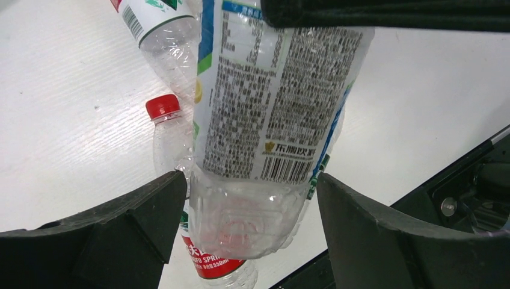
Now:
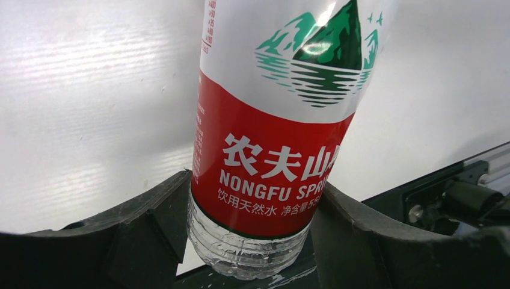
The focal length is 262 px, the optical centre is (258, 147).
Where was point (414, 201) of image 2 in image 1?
[442, 195]
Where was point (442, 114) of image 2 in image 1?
[444, 104]
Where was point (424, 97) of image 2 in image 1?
[417, 96]
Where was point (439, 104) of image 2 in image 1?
[436, 96]
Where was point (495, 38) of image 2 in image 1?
hidden
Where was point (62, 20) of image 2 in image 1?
[100, 148]
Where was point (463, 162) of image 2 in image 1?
[490, 141]
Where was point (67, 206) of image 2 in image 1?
hidden
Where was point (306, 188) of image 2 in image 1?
moved
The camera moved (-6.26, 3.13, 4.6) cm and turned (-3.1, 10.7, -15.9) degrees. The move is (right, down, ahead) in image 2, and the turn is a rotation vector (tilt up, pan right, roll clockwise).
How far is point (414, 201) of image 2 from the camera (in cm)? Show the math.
Match in image 1: (442, 195)
Lens distortion: small
With the camera's turn undone = (442, 195) rotated by (3.1, -10.7, 15.9) degrees = (360, 214)
Disparity in x = 360 − 414 = -54 px
Pixels from centre = 360 − 258 = 102 px
Depth = (focal length × move right − pixels from centre × move ahead) / disparity = (262 × (-6.26) − 102 × 4.6) / (-54) = (-1640.12 − 469.2) / (-54) = -2109.32 / (-54) = 39.1 cm
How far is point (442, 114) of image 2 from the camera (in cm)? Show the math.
Match in image 1: (444, 104)
Lens distortion: small
With the camera's turn undone = (444, 104) rotated by (3.1, -10.7, 15.9) degrees = (385, 136)
Disparity in x = 385 − 442 = -57 px
Pixels from centre = 385 − 258 = 127 px
Depth = (focal length × move right − pixels from centre × move ahead) / disparity = (262 × (-6.26) − 127 × 4.6) / (-57) = (-1640.12 − 584.2) / (-57) = -2224.32 / (-57) = 39.0 cm
